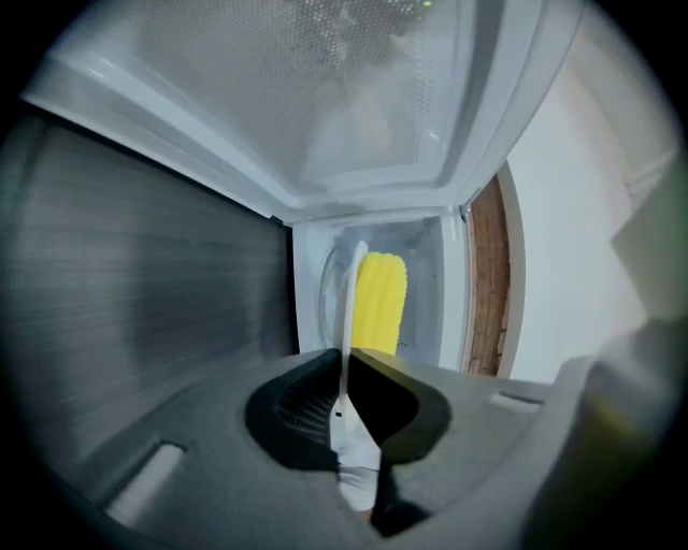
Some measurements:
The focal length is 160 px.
**Question:** From the camera, how far is the corn near x=378, y=306?
**Answer:** 0.13m

**Question:** Compare the depth of point x=413, y=130 and point x=290, y=188; which is closer to the camera?
**Answer:** point x=413, y=130

**Question:** the depth at point x=389, y=290?
**Answer:** 0.14m

**Question:** How much more distant from the viewpoint is point x=284, y=287 than point x=276, y=141?
**Answer:** 0.15m

**Question:** Camera-to-point x=310, y=222 range?
**Answer:** 0.22m

**Question:** what is distance of point x=445, y=162 to the camera
**Answer:** 0.10m

**Question:** How far apart are the corn near x=378, y=306 and point x=284, y=287 in real space, point to point?
**Answer:** 0.16m

